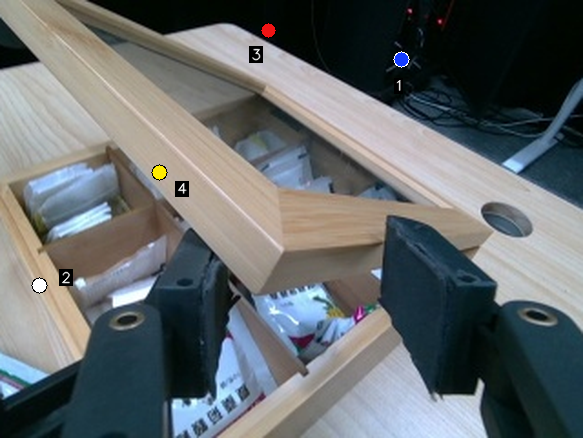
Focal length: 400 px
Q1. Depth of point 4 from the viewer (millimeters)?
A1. From the look of it, point 4 is 96 millimeters from the camera.

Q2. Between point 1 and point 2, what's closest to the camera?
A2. Depth-wise, of point 1 and point 2, the nearer is point 2.

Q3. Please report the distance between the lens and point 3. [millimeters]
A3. The camera is separated from point 3 by 1570 millimeters.

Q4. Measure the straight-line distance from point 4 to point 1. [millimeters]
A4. From point 4 to point 1 it is 1928 millimeters.

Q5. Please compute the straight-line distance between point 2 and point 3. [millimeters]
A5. Measured point to point, point 2 and point 3 are 1583 millimeters apart.

